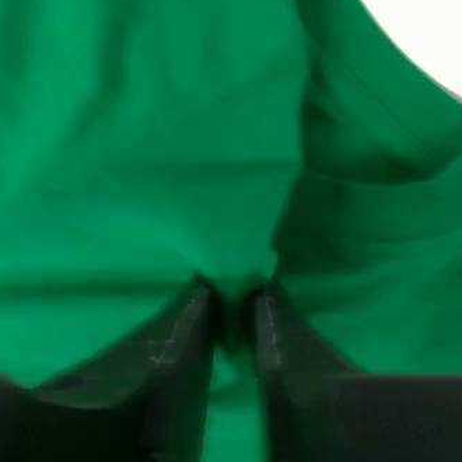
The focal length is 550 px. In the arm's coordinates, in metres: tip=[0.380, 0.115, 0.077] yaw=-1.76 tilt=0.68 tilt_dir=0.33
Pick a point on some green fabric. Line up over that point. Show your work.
Green fabric: at (83, 107)
Going straight down, the gripper lands at: (294, 227)
Error right in the picture: about -0.083 m
Error up in the picture: about 0.040 m
Picture right, in the arm's axes = (cos(yaw), sin(yaw)) = (cos(-1.76), sin(-1.76)) = (-0.188, -0.982)
Picture up, in the arm's axes = (-sin(yaw), cos(yaw)) = (0.982, -0.188)
Move = error right * picture right + error up * picture up = -0.083 * (-0.188, -0.982) + 0.040 * (0.982, -0.188) = (0.055, 0.074) m
New position = tip + move = (0.380, 0.115) + (0.055, 0.074) = (0.435, 0.189) m
Distance to move = sqrt(0.055^2 + 0.074^2) = 0.092 m
Lined up before the move (within 0.02 m)? 0.092 >= 0.02, so no
